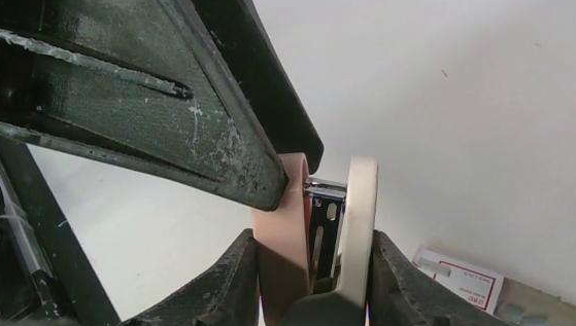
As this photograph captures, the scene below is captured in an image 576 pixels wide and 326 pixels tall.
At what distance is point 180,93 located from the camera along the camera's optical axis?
4.62 inches

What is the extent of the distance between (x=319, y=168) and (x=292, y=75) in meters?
0.16

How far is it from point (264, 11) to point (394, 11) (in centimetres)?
19.3

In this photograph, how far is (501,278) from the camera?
31.0cm

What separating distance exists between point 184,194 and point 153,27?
1.181ft

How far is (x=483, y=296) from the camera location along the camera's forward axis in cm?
30.6

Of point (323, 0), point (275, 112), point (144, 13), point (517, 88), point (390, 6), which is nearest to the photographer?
point (144, 13)

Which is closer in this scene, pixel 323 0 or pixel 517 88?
pixel 517 88

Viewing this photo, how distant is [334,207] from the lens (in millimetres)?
133

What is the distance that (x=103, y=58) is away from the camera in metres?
0.12

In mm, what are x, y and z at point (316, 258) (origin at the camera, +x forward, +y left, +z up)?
(133, -9, -29)

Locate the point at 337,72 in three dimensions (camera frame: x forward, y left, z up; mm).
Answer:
(542, -61, 109)

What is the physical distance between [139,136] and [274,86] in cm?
5.5

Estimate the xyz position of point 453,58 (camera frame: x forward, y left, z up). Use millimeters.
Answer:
(513, -195, 123)

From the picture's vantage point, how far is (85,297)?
40.7 cm

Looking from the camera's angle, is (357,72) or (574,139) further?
(357,72)

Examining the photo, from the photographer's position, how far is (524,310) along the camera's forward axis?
0.30 meters

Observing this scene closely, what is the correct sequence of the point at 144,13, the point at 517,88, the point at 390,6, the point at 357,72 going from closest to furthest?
the point at 144,13
the point at 517,88
the point at 357,72
the point at 390,6

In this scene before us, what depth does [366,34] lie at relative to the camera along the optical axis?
0.58 m

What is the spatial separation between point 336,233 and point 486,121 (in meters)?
0.36

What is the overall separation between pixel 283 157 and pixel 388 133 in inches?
13.42

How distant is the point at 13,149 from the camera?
0.58m

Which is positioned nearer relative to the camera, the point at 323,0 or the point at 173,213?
the point at 173,213
